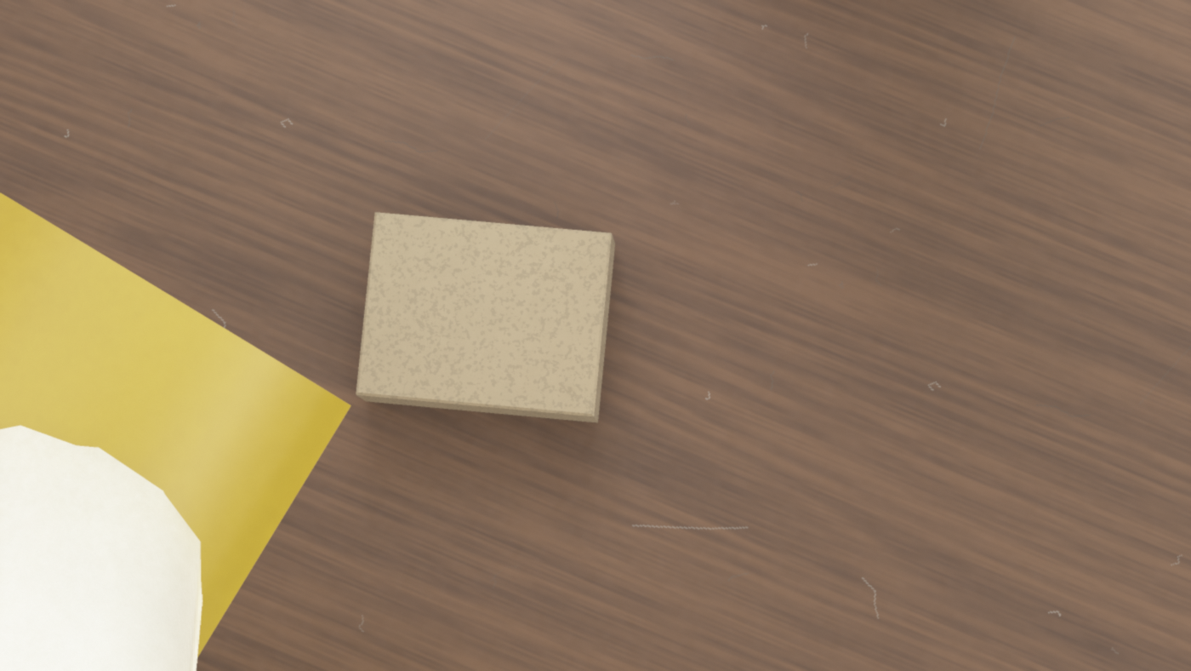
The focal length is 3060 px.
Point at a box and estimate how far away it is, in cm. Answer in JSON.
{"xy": [486, 317], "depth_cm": 97.8}
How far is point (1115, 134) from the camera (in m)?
1.00
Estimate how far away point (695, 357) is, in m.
1.00
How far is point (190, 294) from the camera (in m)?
1.01
